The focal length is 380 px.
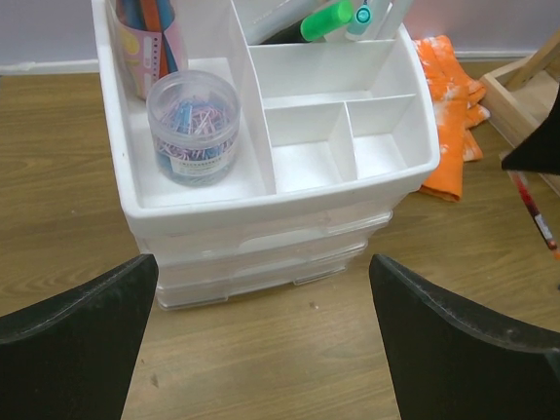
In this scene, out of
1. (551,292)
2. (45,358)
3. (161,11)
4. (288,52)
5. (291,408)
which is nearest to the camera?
(45,358)

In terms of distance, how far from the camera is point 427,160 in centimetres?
29.7

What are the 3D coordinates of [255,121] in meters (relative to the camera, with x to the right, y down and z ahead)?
(-0.018, -0.064, 0.277)

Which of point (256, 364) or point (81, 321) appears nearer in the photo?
point (81, 321)

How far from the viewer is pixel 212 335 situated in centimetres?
42.3

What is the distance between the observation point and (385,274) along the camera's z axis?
0.431ft

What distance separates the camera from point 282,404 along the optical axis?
40.3cm

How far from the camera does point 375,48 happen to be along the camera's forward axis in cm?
31.0

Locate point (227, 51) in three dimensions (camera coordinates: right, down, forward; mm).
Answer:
(-45, -135, 326)

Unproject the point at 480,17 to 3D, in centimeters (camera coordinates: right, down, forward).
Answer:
(36.4, -34.9, 69.0)

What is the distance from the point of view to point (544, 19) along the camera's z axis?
732 millimetres

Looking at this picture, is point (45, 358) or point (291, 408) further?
point (291, 408)

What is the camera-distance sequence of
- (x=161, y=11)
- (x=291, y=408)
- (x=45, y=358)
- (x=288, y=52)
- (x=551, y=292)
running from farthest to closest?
(x=551, y=292), (x=291, y=408), (x=288, y=52), (x=161, y=11), (x=45, y=358)

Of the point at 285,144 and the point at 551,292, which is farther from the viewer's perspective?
the point at 551,292

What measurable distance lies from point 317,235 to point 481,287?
0.989 ft

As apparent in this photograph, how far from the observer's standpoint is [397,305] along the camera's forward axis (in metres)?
0.118

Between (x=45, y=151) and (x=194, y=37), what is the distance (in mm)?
305

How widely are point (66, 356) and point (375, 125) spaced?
28.3 centimetres

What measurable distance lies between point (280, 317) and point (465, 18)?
2.045 feet

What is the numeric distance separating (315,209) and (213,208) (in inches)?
3.21

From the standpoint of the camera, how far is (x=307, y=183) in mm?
292

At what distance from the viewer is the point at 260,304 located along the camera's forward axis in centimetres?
45.0

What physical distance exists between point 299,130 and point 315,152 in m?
0.024
